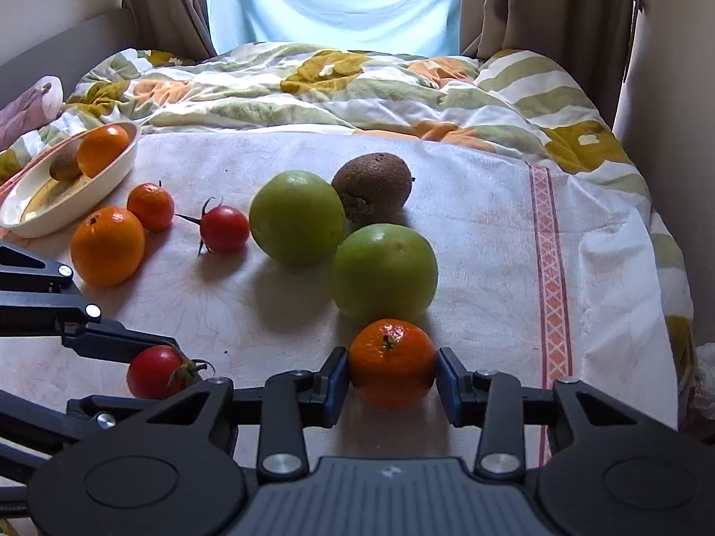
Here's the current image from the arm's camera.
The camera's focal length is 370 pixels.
Range to the green apple at 384,271? No need to be exact.
164 mm
How far back from the lens is the brown kiwi at 375,183? No need to be exact.
222 mm
Width of the small mandarin at 392,360 please. No need to be exact.
31 mm
How far does the camera sit from the small mandarin at 392,360? No need to be exact.
124 mm
Between the small mandarin at 392,360 and the loose cherry tomato at 225,228, how far is it? No need to be exact.
151 mm
The loose cherry tomato at 225,228 — depth? No need to be exact.
217 mm
which is nearer, the smaller mandarin at 151,206 or the rumpled floral duvet at 334,86
the smaller mandarin
